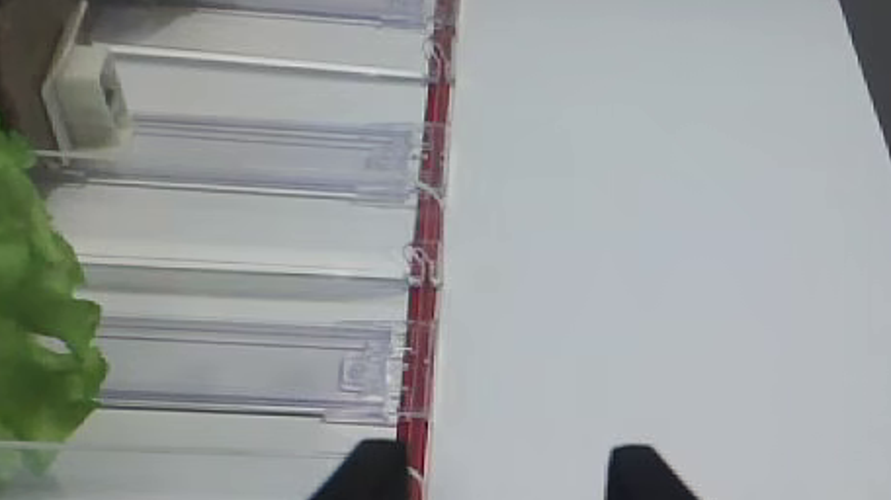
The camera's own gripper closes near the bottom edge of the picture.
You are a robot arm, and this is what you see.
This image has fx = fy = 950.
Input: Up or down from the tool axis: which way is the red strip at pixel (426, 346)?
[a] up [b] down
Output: [b]
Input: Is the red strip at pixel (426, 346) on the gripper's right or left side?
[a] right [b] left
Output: [b]
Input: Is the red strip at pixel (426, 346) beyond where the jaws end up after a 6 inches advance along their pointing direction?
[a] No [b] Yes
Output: [b]
